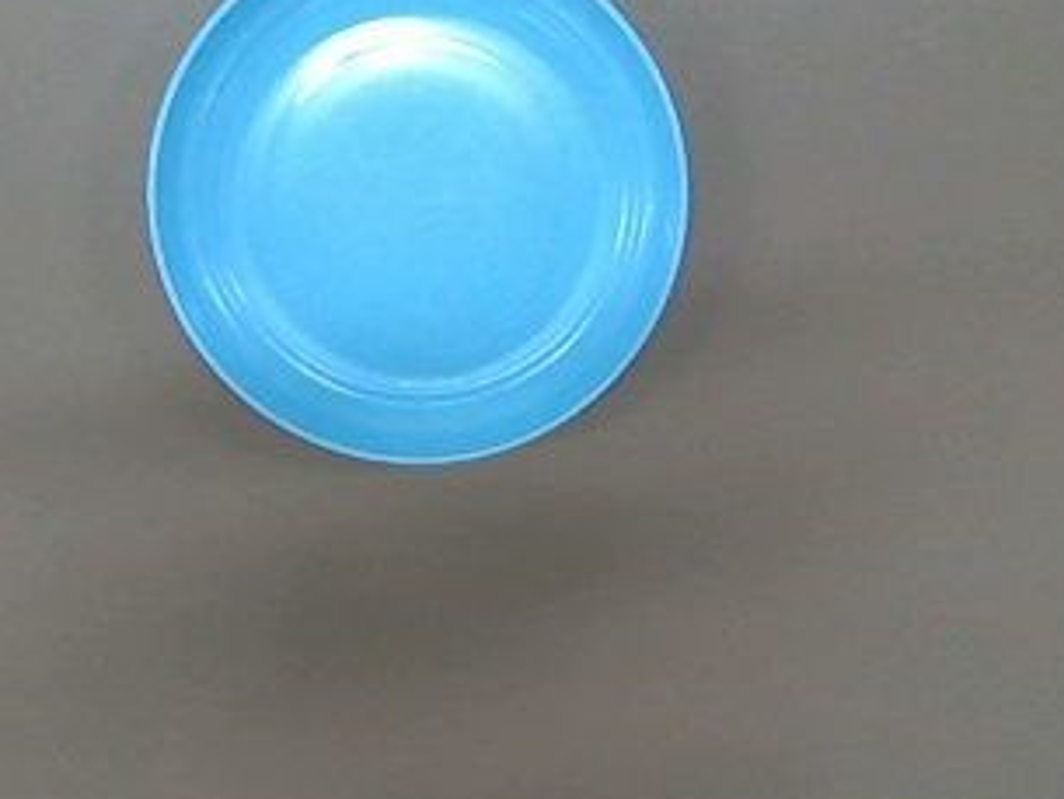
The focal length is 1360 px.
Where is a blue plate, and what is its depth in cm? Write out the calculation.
Pixel: (420, 197)
Opposite edges: (148, 193), (688, 193)
Span in pixels = 688 − 148 = 540 px
Physical span ≈ 19.8 cm
Depth = focal length × physical span / span in pixels = 1360 × 19.8 / 540 = 49.9 cm
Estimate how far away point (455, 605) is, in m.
0.558
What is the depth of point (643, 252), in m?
0.507
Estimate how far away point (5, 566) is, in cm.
54.9
